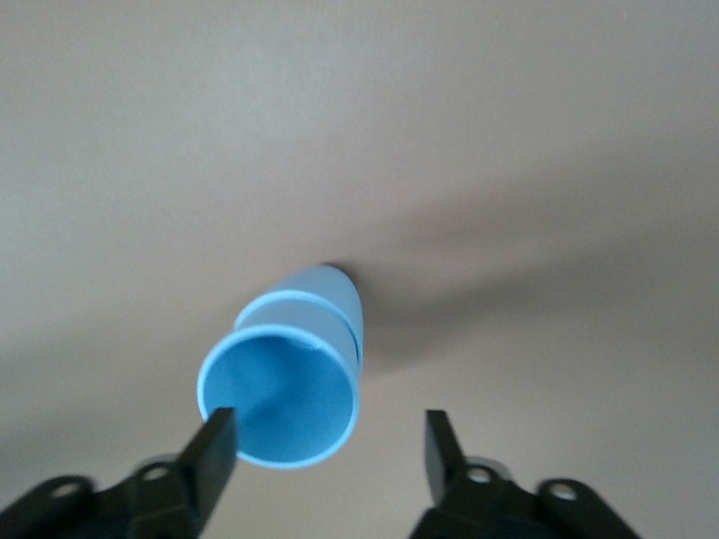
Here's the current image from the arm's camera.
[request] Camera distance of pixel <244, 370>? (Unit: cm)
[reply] 24.2cm
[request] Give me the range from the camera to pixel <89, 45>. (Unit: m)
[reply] 0.315m
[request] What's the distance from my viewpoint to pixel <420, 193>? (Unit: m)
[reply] 0.326m
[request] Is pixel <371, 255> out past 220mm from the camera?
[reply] yes
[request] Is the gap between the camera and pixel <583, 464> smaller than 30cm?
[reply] no
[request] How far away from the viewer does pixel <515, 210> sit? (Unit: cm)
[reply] 32.4cm
